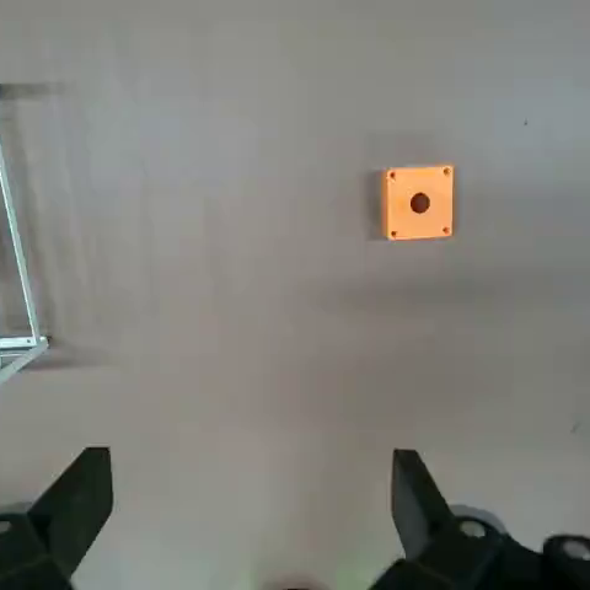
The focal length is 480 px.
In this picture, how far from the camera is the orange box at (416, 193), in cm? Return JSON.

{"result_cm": 52.2}

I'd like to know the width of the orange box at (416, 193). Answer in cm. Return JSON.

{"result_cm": 7.7}

